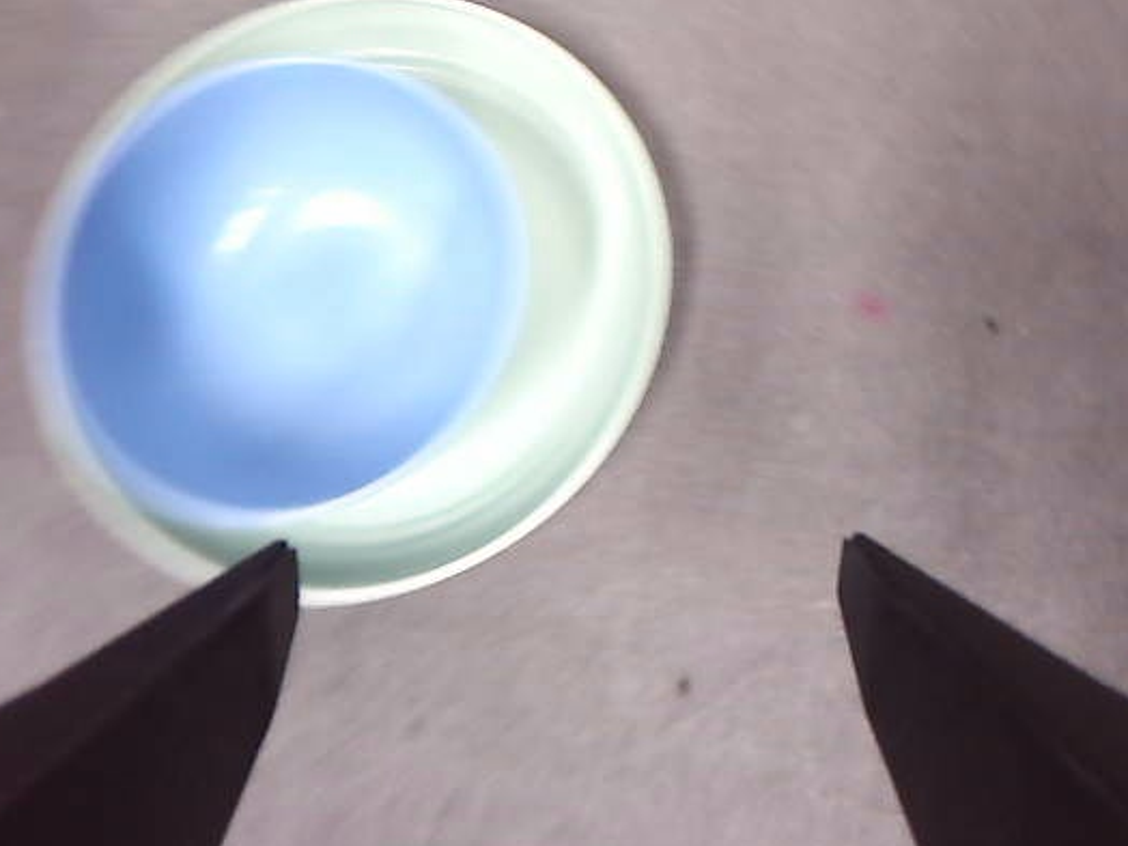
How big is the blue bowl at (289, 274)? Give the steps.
True size ≈ 14.2 cm
Opposite edges: (57, 303), (524, 266)
Apparent size = √((524 − 57)² + (303 − 266)²) = 468 px
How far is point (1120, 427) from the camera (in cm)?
30.7
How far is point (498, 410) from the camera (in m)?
0.316
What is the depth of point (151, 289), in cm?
31.9
